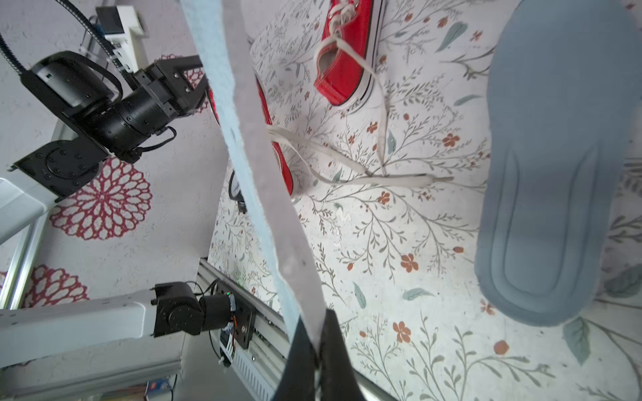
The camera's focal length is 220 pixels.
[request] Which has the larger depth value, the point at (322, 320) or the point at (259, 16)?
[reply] point at (259, 16)
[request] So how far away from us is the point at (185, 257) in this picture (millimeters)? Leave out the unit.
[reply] 714
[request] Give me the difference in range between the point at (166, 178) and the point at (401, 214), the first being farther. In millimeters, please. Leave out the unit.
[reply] 428
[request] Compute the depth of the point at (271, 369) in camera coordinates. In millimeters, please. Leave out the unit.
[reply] 359
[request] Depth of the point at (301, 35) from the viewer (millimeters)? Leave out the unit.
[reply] 510
